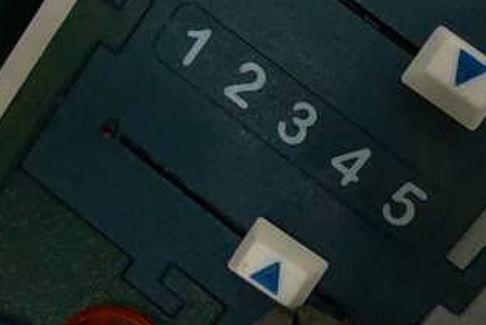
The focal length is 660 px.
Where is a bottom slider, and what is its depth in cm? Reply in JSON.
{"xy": [279, 265], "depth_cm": 14.3}
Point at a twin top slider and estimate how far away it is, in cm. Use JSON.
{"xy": [457, 77], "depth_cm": 12.7}
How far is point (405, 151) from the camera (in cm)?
14.4
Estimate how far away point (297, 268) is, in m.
0.143
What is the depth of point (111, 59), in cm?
15.3
